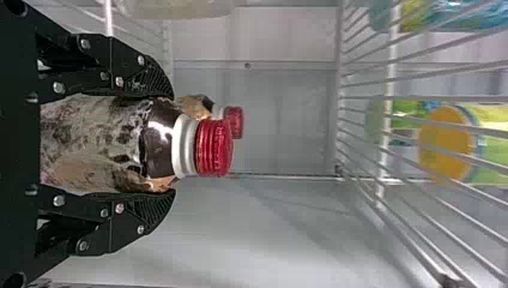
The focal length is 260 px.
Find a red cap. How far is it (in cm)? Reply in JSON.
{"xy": [213, 139], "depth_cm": 16.1}
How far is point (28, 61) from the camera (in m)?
0.083
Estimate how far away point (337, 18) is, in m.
0.409
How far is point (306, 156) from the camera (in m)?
0.464
